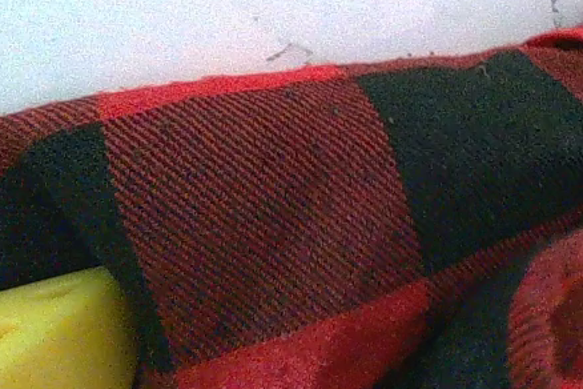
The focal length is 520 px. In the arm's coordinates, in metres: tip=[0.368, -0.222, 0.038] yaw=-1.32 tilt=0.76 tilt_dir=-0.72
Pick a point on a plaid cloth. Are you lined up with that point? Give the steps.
Plaid cloth: pixel (342, 175)
Where the gripper would land if lowered vertically: (373, 294)
Offset right in the image ≈ -0.009 m
Offset up in the image ≈ 0.024 m
Image right, in the arm's axes = (cos(yaw), sin(yaw)) = (cos(-1.32), sin(-1.32)) = (0.248, -0.969)
Image up, in the arm's axes = (-sin(yaw), cos(yaw)) = (0.969, 0.248)
Move = offset right · image right + offset up · image up = -0.009 · (0.248, -0.969) + 0.024 · (0.969, 0.248) = (0.021, 0.015) m
Target = tip + move = (0.368, -0.222) + (0.021, 0.015) = (0.389, -0.207) m
Distance to move = √(0.021² + 0.015²) = 0.026 m
Lined up (within 0.02 m)? 0.026 ≥ 0.02, so no
